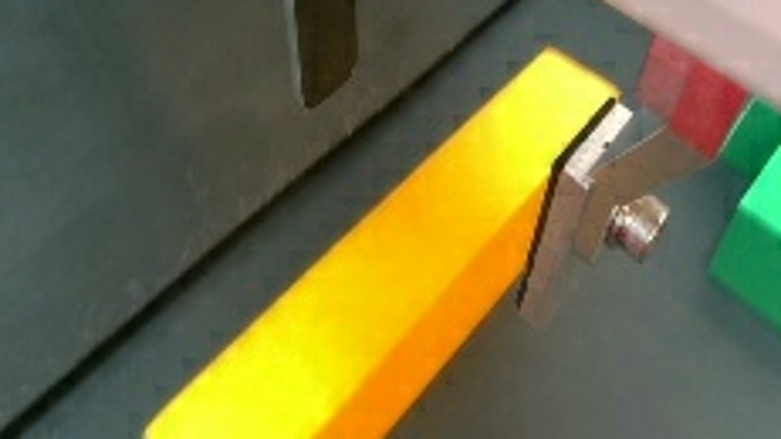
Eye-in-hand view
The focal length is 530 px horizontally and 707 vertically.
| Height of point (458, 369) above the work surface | 0.0 in |
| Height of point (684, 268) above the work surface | 0.0 in |
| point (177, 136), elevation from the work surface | 1.4 in |
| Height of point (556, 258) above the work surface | 3.0 in |
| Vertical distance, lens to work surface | 6.8 in |
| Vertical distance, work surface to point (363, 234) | 1.4 in |
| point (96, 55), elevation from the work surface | 2.5 in |
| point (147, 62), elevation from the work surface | 2.2 in |
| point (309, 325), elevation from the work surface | 1.4 in |
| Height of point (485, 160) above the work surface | 1.4 in |
